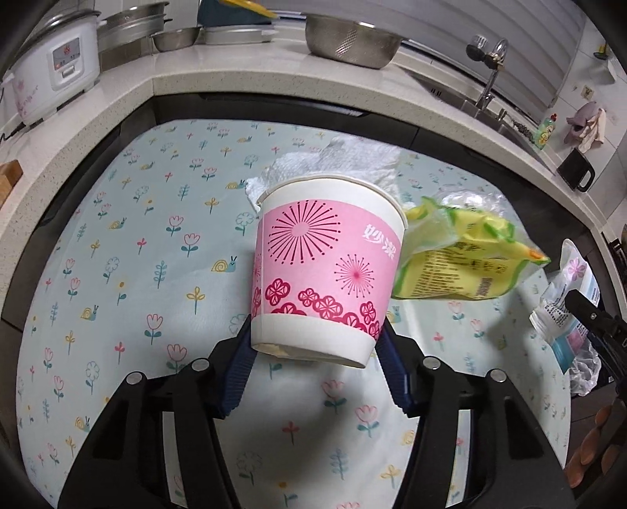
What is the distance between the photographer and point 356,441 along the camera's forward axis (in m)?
0.12

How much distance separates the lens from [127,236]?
0.18m

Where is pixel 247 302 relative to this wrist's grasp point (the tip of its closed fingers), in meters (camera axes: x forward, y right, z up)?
(0.040, -0.049, -0.001)

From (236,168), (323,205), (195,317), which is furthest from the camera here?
(236,168)

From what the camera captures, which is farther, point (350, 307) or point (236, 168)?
point (236, 168)

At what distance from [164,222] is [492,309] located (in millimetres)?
345

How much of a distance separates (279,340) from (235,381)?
23mm

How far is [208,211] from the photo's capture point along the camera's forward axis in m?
0.21

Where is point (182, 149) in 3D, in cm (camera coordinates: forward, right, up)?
(26.7, -17.6, 14.1)

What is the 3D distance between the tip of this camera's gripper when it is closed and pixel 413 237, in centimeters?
8.3

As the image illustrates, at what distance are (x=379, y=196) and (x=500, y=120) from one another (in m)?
1.09

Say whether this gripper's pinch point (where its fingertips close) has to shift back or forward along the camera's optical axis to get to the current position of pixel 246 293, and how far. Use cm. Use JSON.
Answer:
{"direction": "forward", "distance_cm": 4.4}

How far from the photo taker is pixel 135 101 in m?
0.25

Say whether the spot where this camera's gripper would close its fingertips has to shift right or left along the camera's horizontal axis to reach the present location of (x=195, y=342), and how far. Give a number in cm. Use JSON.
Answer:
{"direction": "left", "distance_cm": 8.3}

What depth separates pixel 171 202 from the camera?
21.3 centimetres

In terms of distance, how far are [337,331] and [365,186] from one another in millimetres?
68

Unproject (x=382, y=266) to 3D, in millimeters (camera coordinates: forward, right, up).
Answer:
(103, 30, -5)

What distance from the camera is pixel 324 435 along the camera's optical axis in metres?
0.12

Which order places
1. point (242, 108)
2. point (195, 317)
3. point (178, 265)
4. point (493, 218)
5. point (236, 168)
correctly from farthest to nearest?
point (242, 108) > point (236, 168) > point (493, 218) > point (178, 265) > point (195, 317)

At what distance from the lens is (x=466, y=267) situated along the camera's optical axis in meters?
0.18

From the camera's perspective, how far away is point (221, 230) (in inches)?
8.01

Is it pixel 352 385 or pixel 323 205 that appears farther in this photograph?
pixel 352 385

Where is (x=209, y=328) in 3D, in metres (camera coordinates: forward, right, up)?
(0.154, -0.074, -0.052)

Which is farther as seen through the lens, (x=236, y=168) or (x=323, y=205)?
(x=236, y=168)

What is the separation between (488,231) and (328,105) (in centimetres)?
32.4

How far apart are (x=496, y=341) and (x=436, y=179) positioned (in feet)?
0.79

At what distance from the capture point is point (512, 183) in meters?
0.44
